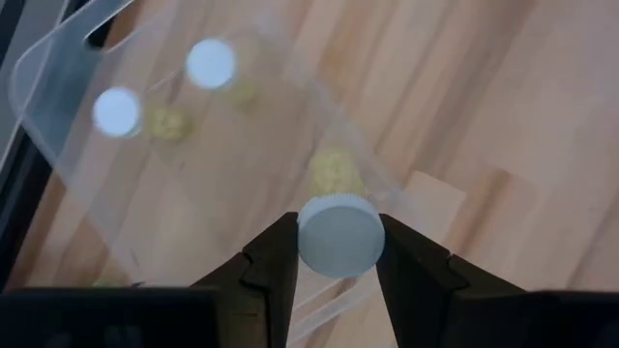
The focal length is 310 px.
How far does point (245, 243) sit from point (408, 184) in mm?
128

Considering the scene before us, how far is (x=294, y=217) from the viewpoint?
0.101 m

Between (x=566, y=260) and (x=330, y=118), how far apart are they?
0.199 meters

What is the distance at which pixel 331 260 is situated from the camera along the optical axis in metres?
0.095

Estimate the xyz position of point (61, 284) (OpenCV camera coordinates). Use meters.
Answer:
(-0.196, 0.084, 0.243)

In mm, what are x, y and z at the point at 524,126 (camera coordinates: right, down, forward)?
(152, -36, 221)

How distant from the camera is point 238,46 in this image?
22.9cm

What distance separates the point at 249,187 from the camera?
0.762 ft

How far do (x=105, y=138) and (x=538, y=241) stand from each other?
0.329 metres

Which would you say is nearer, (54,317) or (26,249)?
(54,317)

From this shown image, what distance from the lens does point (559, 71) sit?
219 mm

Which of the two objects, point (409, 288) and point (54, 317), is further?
point (409, 288)

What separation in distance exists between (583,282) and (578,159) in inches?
3.52

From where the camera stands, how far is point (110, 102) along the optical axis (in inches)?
6.61

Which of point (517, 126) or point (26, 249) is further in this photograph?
point (26, 249)

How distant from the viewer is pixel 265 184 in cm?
23.2

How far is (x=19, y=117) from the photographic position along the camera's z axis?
22.0 centimetres

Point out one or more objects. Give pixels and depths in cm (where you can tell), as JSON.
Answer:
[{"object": "clear plastic bin", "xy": [58, 58]}, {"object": "white-capped amber medicine bottle", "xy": [338, 235], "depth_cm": 9.2}]
